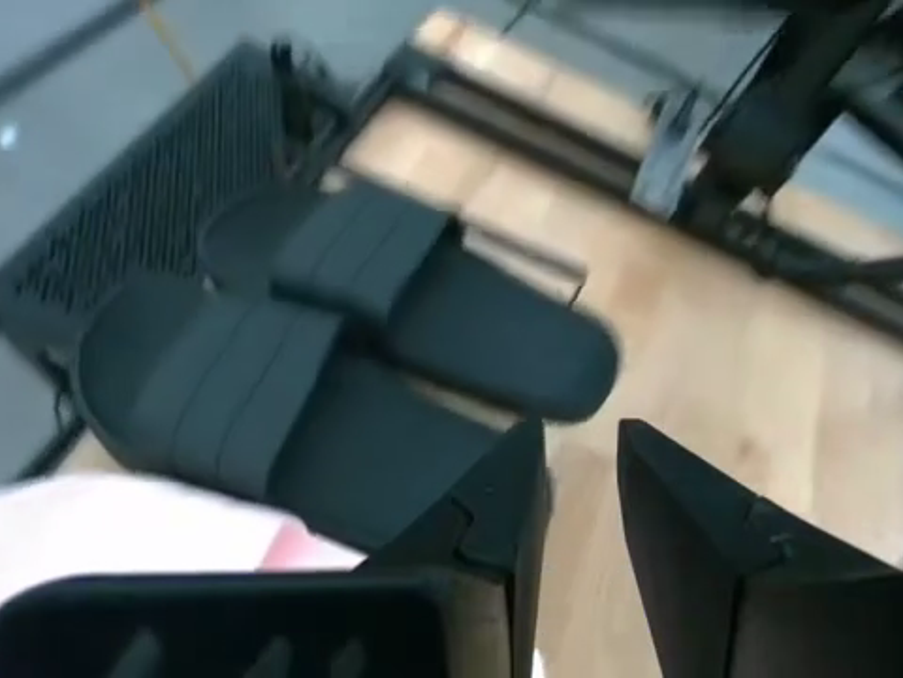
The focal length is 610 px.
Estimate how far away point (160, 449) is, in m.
0.257
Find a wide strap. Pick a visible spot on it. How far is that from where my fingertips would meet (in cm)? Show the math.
Where the fingertips would meet: pixel (587, 451), depth ≈ 11.0 cm
Wide strap: pixel (222, 396), depth ≈ 25.9 cm
Ahead = object depth - fingertip depth = 25.9 - 11.0 = 14.9 cm
Right of the fingertips ≈ -14.2 cm
Down from the fingertips ≈ 0.3 cm
Distance = √(ahead² + right² + down²) = √(14.9² + (-14.2)² + 0.3²) = 20.6 cm
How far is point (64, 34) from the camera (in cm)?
165.0
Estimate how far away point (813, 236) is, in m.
0.722
